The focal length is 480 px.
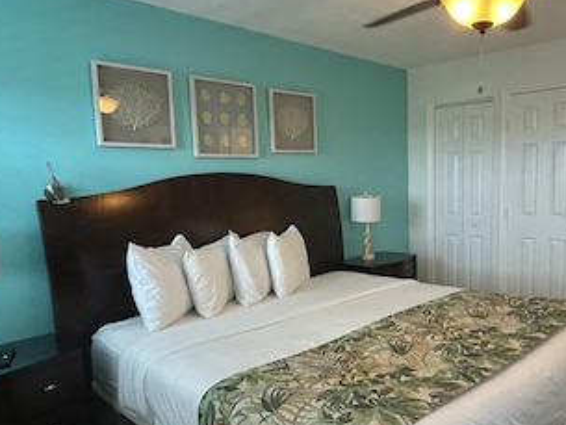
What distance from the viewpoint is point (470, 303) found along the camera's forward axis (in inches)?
95.8

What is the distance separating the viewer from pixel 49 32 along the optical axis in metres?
2.76

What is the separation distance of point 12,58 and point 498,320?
2.72 m

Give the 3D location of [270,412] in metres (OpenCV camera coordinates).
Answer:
(-0.03, 0.62, 1.45)

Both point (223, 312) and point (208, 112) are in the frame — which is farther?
point (208, 112)

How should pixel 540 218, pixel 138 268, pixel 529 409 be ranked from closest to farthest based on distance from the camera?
pixel 529 409 < pixel 138 268 < pixel 540 218

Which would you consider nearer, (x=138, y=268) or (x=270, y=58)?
(x=138, y=268)

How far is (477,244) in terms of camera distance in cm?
433

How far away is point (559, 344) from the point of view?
5.92 feet

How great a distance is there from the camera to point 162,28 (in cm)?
313

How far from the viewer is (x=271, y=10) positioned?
3.13 m

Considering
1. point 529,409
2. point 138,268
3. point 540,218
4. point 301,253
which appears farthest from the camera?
point 540,218

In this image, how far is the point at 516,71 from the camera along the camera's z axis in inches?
156

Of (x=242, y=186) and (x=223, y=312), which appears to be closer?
(x=223, y=312)

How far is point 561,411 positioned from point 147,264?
200cm

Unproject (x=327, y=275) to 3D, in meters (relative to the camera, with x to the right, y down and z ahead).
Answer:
(0.36, 0.49, 3.59)

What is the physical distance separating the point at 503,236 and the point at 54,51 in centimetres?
364

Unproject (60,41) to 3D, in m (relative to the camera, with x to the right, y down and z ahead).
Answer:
(-1.15, -0.89, 2.79)

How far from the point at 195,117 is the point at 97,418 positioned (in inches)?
73.3

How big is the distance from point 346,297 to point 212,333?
35.0 inches

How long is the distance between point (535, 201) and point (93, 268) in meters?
3.44

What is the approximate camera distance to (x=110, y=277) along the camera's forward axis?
2.75 meters

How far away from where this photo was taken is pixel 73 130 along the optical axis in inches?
111
